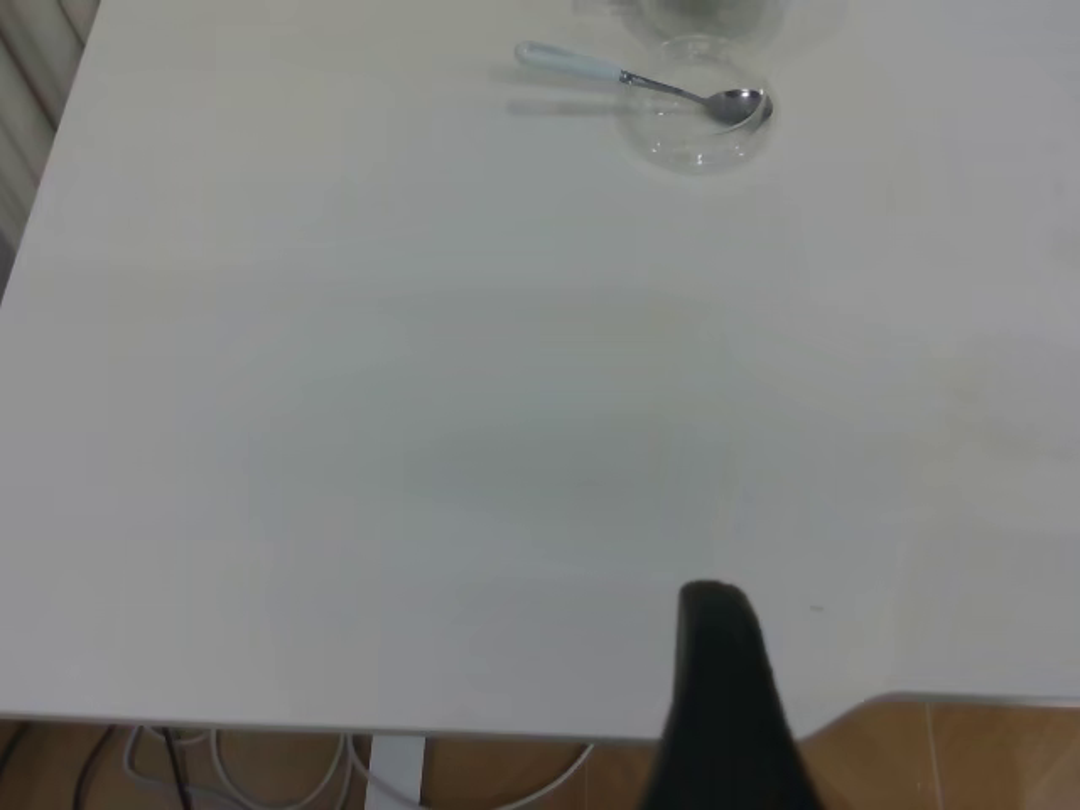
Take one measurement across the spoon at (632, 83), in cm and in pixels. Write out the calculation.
Physical size ≈ 15.1 cm
Edge pixels: (518, 59), (772, 113)
Apparent size = √((772 − 518)² + (113 − 59)²) = 260 px
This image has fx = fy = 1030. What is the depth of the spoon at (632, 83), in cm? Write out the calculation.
Depth = focal length × physical size ÷ apparent size = 1030 × 15.1 ÷ 260 = 59.8 cm
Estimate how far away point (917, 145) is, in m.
0.58
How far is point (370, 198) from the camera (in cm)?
57.1
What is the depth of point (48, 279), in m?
0.55
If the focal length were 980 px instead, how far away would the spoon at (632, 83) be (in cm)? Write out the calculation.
Depth = focal length × physical size ÷ apparent size = 980 × 15.1 ÷ 260 = 56.9 cm
